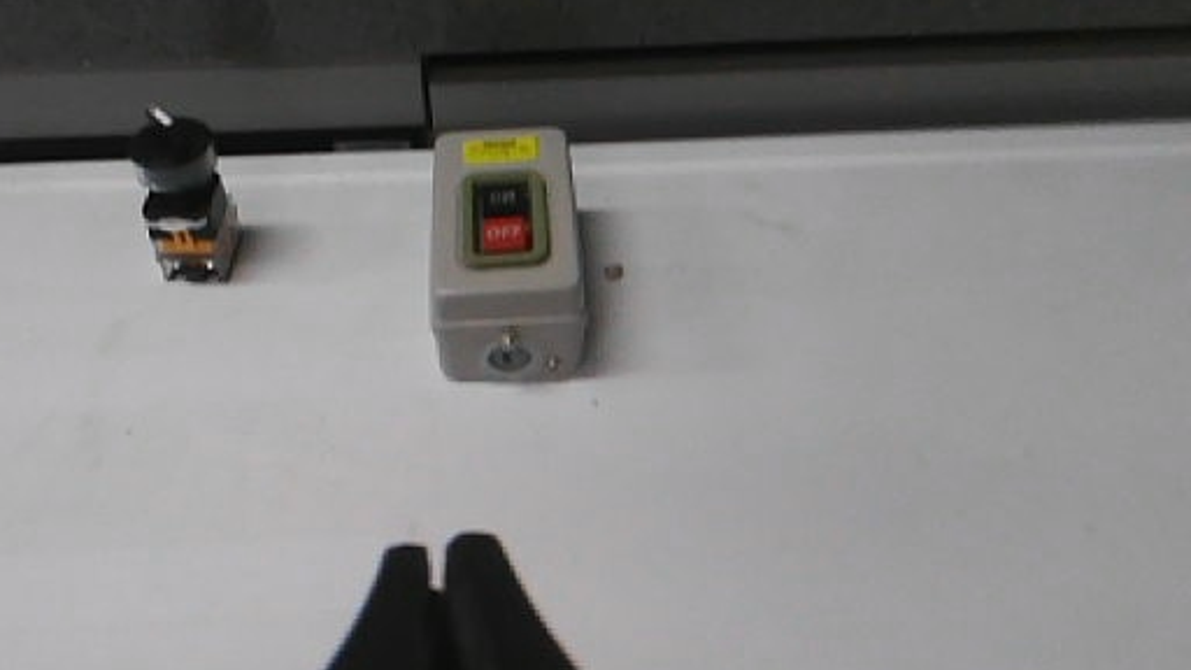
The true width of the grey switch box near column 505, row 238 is 0.06 m.
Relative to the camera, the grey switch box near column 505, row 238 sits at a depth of 0.43 m.
